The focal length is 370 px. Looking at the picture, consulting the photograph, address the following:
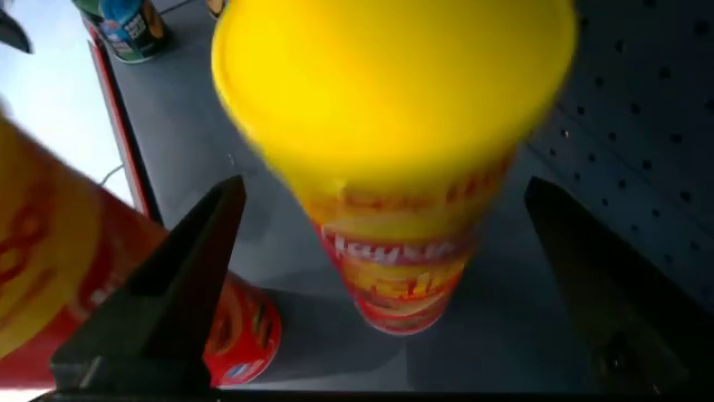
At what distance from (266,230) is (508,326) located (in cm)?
18.1

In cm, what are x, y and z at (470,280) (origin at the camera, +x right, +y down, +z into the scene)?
(7.7, 5.3, 24.6)

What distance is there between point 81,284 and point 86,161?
324mm

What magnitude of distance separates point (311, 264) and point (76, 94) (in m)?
0.342

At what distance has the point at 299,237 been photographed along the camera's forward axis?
0.277 meters

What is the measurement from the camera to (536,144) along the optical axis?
0.280 m

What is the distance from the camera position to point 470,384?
22.0cm

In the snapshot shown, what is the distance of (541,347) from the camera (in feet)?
0.730

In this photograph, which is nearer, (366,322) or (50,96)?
(366,322)

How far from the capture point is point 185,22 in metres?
0.415

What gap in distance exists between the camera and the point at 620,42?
19.5 centimetres

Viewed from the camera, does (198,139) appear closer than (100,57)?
Yes

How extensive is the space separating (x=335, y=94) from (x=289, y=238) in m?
0.228

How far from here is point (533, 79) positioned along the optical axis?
0.054 metres

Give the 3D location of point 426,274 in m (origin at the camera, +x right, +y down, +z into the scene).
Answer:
(0.022, 0.022, 0.113)

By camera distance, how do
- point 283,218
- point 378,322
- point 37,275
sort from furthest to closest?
point 283,218 → point 378,322 → point 37,275

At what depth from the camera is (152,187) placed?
0.317 metres

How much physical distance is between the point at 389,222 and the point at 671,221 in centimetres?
22.6

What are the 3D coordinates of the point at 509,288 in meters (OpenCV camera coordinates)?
(0.101, 0.057, 0.241)

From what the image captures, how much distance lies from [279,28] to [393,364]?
0.213 metres

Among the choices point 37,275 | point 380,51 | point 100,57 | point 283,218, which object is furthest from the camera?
point 100,57

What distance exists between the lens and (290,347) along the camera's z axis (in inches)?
9.49
